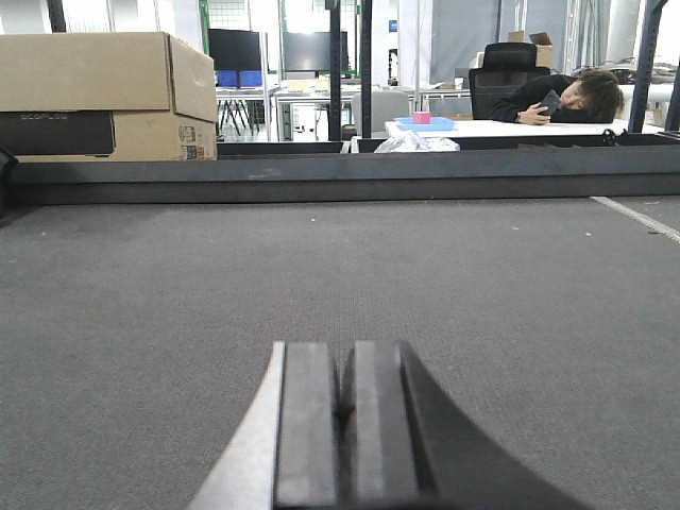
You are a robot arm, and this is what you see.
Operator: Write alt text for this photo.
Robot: A gripper's view across a flat dark grey surface toward an office, where a person rests their head on a table while holding a phone.
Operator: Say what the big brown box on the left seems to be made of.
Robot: It seems to be made of cardboard.
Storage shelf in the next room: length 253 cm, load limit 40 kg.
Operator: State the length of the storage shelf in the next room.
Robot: The storage shelf in the next room is 253 cm long.
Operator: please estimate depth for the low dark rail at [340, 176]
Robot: Approximately 89.0 cm.
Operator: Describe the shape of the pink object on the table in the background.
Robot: It looks like a small box with a roughly rectangular outline.
